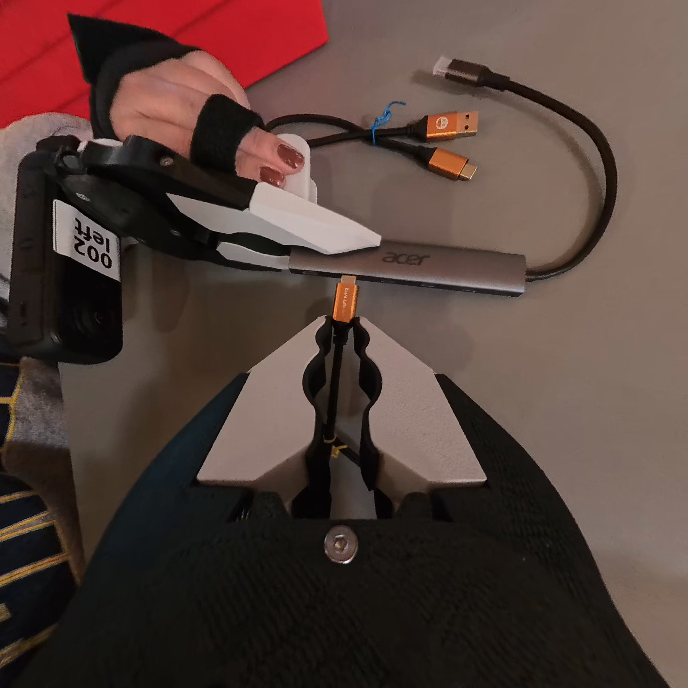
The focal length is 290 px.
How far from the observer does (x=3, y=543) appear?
19.6cm

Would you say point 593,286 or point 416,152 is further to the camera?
point 416,152

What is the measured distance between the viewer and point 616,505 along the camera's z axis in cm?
12.7

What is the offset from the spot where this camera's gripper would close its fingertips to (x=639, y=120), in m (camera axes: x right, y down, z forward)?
(0.157, -0.105, 0.000)

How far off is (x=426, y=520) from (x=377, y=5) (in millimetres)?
333

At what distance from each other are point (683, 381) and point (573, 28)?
0.691ft

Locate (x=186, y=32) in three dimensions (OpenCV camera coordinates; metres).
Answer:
(-0.106, -0.210, 0.194)

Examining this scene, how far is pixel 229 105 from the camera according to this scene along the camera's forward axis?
0.133 m

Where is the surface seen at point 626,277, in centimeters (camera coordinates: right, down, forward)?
(13.9, -3.3, 14.2)

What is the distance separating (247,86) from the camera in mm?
239

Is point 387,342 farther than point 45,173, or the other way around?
point 45,173

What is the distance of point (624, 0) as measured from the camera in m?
0.167

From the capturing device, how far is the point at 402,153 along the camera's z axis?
0.190 m

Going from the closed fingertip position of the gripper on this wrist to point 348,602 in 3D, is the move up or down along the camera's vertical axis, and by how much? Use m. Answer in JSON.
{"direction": "down", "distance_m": 0.052}

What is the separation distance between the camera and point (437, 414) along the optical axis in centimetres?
8.0

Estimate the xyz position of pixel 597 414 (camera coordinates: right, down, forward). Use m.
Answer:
(0.118, 0.033, 0.135)

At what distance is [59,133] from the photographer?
196 mm

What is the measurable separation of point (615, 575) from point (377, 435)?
13.9cm

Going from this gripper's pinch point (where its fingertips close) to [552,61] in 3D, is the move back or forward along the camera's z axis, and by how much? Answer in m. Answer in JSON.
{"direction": "forward", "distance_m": 0.019}

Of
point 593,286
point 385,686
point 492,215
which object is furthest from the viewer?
point 492,215

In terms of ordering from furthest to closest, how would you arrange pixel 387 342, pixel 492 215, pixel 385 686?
pixel 492 215, pixel 387 342, pixel 385 686

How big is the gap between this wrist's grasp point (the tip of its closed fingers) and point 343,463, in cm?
8.2

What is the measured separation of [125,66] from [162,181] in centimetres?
7.0

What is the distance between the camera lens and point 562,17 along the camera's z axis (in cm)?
17.6

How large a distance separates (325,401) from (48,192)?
179 millimetres

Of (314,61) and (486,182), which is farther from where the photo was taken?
(314,61)

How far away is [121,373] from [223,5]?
263 millimetres
